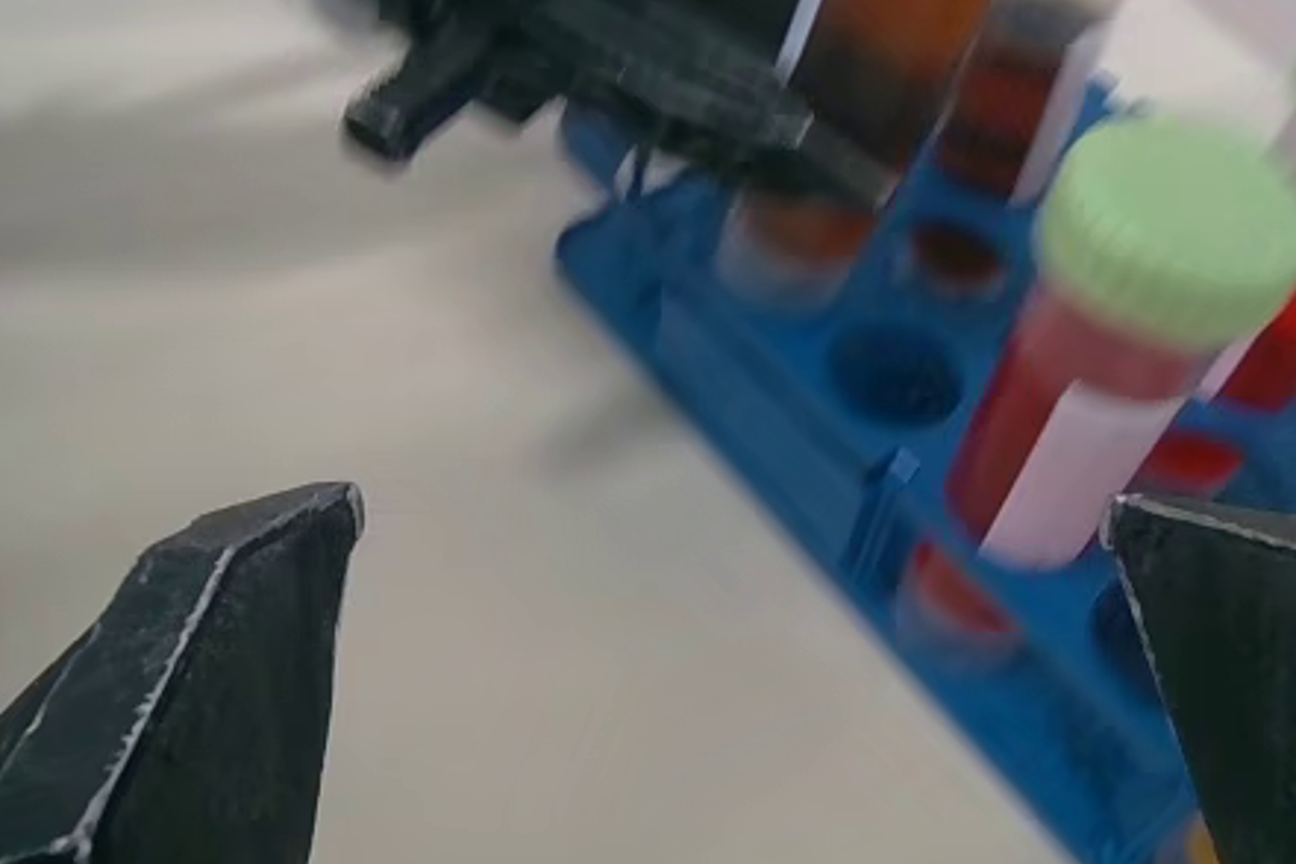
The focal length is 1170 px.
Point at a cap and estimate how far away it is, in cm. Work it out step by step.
Pixel: (1179, 233)
Opposite edges: (1061, 171), (1292, 286)
Apparent size = √((1292 − 1061)² + (286 − 171)²) = 258 px
Actual size ≈ 3.2 cm
Distance = focal length × actual size / apparent size = 1170 × 3.2 / 258 = 14.5 cm
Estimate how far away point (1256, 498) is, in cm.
22.0
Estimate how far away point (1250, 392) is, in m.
0.221
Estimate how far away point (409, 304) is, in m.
0.282
